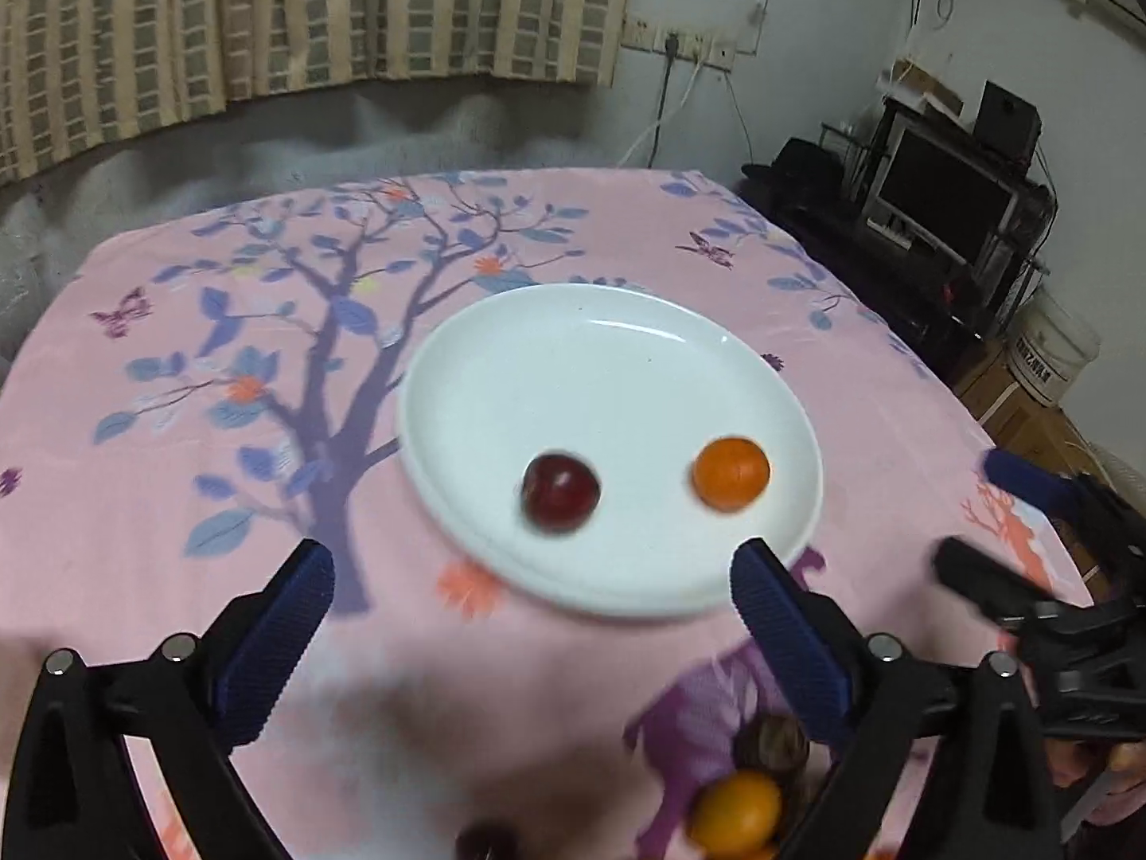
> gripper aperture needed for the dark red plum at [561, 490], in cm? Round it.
The dark red plum at [561, 490]: about 4 centimetres.
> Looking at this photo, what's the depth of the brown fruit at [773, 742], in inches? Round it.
Maybe 6 inches.
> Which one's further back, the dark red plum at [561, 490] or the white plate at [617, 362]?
It's the white plate.
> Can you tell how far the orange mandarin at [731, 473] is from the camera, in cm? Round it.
Approximately 25 centimetres.
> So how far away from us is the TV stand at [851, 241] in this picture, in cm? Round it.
Close to 93 centimetres.
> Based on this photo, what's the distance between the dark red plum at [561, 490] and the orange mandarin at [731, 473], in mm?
Around 96 millimetres.
